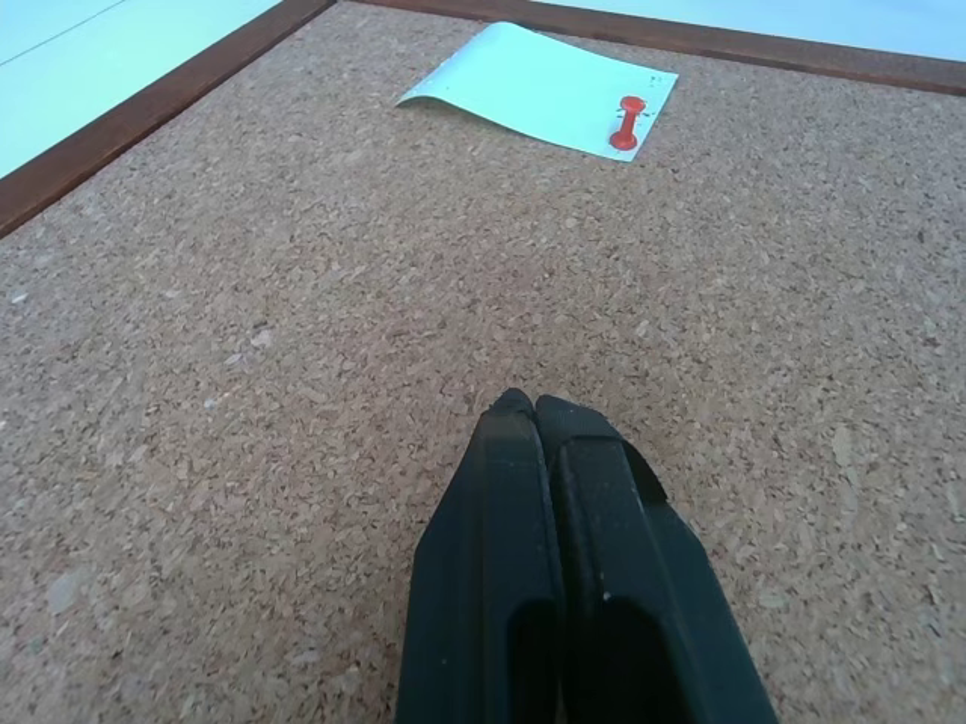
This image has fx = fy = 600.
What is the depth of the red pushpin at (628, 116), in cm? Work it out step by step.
True size ≈ 1.6 cm
Edges: (620, 151), (633, 95)
Apparent size = √((633 − 620)² + (151 − 95)²) = 57 px
Depth = focal length × true size / apparent size = 600 × 1.6 / 57 = 16.8 cm
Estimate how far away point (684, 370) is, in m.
0.113
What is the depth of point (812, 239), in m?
0.136
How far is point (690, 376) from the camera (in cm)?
11.2
